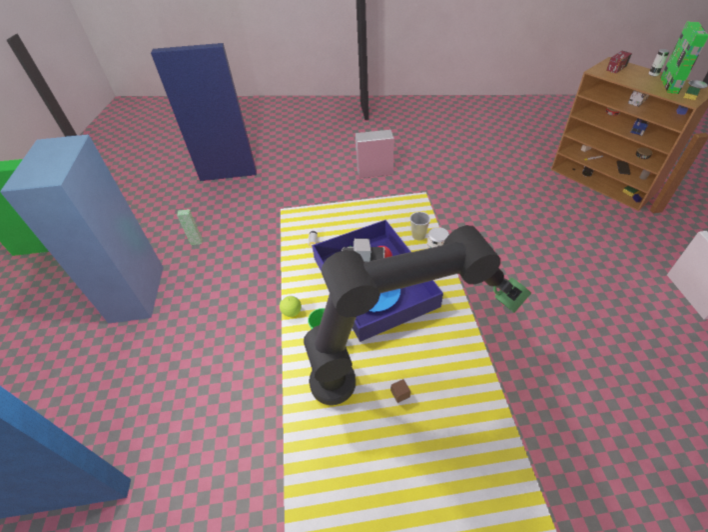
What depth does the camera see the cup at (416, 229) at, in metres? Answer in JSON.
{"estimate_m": 1.59}

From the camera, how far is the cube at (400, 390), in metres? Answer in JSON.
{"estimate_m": 1.19}

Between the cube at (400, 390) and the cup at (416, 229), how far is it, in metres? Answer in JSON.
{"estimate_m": 0.63}

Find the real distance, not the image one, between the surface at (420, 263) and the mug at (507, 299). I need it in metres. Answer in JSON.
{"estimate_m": 0.39}

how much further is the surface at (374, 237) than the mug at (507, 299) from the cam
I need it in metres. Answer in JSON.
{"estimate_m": 0.43}

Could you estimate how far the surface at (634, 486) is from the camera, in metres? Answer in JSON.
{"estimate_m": 1.62}

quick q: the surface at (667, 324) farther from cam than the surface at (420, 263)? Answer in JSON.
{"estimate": true}

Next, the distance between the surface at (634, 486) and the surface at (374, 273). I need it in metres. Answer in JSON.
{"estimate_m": 1.49}

